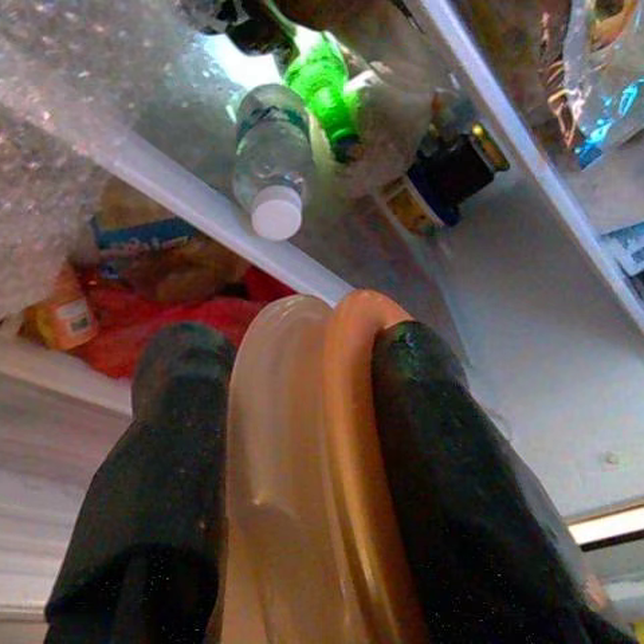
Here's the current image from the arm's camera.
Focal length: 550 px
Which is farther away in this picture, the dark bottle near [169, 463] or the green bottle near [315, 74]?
My answer is the green bottle.
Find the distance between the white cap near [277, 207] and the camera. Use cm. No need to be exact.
Depth: 32 centimeters.
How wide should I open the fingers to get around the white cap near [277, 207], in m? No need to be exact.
About 0.03 meters across.
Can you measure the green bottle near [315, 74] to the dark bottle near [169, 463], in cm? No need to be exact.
About 52 centimeters apart.
